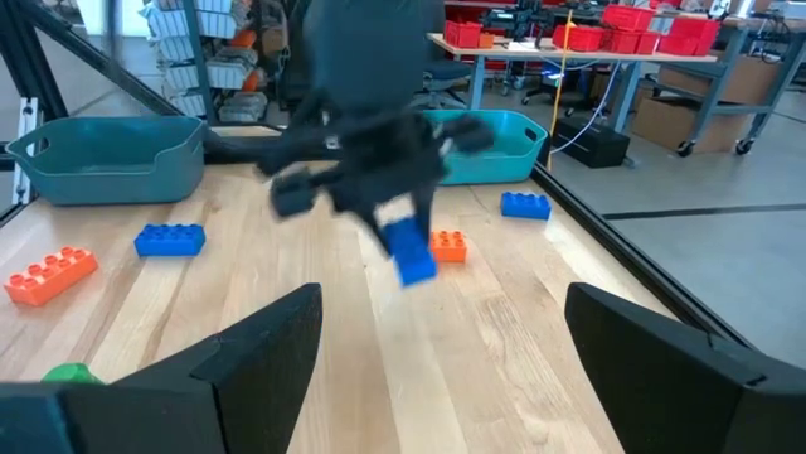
(1) width of the orange brick seen at (48, 276)? Answer in a sentence.
Solution: The width across the orange brick seen at (48, 276) works out to 3.4 centimetres.
